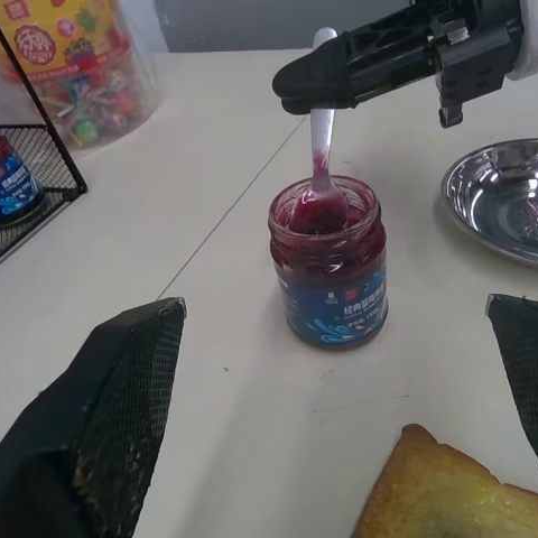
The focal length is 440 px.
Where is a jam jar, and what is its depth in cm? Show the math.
Pixel: (332, 274)
Endpoints: (275, 267), (384, 258)
Span in pixels = √((384 - 275)² + (267 - 258)²) = 109 px
Real span ≈ 5.5 cm
Depth = focal length × real span / span in pixels = 440 × 5.5 / 109 = 22.2 cm
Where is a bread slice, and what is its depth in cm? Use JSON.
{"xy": [432, 492], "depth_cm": 16.7}
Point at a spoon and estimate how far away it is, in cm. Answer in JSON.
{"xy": [319, 212], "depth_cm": 22.6}
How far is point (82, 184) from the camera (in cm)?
45.0
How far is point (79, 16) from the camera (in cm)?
48.7
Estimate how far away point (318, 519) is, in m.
0.190
